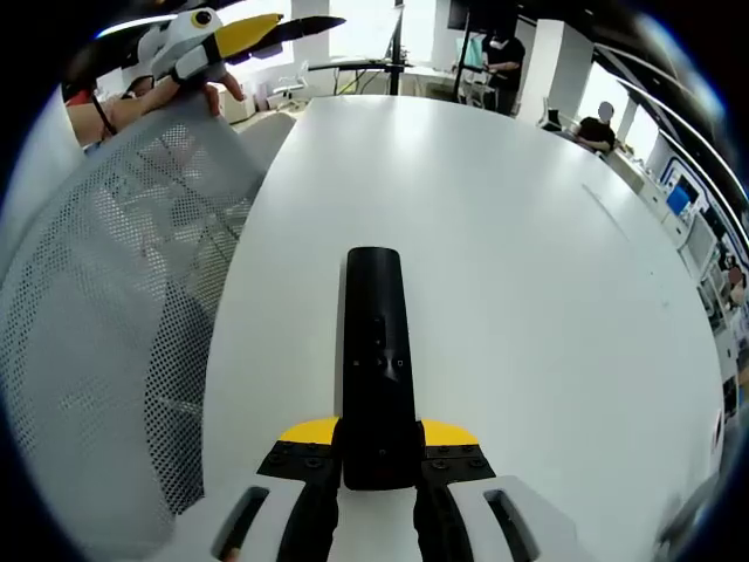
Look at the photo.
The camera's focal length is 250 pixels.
To grasp the black remote, the gripper must open about 3 centimetres.
